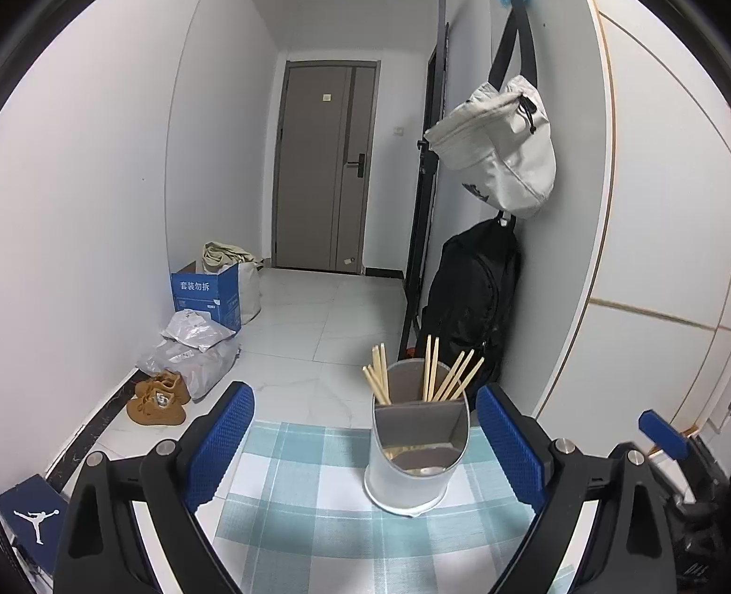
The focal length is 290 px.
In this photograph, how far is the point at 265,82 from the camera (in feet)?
5.997

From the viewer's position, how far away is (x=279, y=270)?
2.604m

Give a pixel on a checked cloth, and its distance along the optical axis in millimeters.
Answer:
[318,505], 294 millimeters

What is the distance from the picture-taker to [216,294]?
1.216m

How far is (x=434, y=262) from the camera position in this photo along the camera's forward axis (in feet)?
4.489

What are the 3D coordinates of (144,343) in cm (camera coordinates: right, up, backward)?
(-96.8, -19.2, -98.5)

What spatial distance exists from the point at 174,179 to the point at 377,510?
4.897 ft

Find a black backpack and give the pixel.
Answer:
(473, 289)

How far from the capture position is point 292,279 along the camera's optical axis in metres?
2.397

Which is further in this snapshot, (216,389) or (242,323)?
(242,323)

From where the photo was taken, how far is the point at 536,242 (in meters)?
0.487

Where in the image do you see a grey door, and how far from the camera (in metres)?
[325,177], 2.372 metres

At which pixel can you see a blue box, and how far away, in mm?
(205,294), 1214 mm

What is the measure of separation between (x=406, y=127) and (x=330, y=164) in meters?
0.744

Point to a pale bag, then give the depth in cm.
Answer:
(501,149), 39.5 cm

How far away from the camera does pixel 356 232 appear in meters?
2.561

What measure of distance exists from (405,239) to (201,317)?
188.5cm

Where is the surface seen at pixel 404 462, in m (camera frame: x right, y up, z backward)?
(0.042, -0.174, -0.268)

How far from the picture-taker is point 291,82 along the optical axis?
202.2cm

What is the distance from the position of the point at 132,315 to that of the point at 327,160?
1991 mm

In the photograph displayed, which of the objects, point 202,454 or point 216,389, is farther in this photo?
point 216,389

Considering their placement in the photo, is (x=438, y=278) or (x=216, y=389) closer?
(x=438, y=278)
